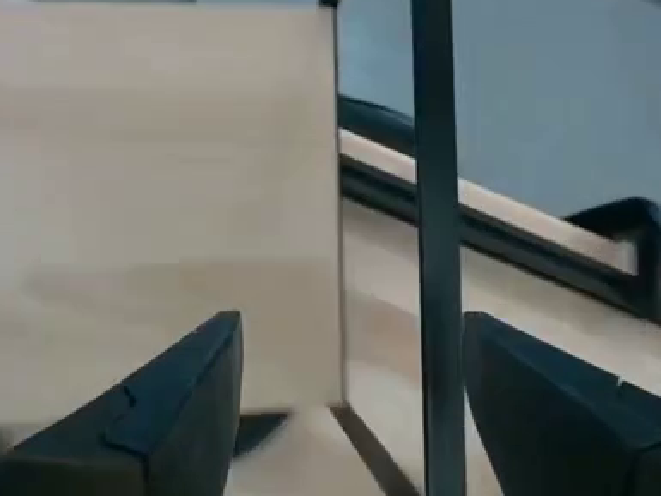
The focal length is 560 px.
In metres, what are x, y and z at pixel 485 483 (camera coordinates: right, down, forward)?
(0.093, 0.142, 0.342)

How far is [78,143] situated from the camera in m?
0.253

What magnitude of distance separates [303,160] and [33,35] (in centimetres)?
13.8

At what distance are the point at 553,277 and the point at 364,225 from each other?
128mm

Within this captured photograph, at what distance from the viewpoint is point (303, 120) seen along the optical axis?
10.64 inches

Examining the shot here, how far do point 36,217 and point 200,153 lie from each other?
0.260ft

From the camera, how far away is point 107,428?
0.207ft

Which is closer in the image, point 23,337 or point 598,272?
point 23,337

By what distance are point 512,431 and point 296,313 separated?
0.187m

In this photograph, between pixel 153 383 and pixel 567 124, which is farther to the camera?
pixel 567 124

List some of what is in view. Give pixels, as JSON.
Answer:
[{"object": "black frame post", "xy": [433, 191]}]

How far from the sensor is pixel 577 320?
37.1 cm

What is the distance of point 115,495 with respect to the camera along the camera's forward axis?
52mm

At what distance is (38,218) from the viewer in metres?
0.249

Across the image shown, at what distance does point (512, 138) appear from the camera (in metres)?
1.368

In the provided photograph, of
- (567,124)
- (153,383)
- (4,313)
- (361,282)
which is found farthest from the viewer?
(567,124)

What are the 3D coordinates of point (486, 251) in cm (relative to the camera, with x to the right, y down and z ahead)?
(10.1, 0.2, 36.4)

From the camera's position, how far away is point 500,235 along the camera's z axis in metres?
0.357
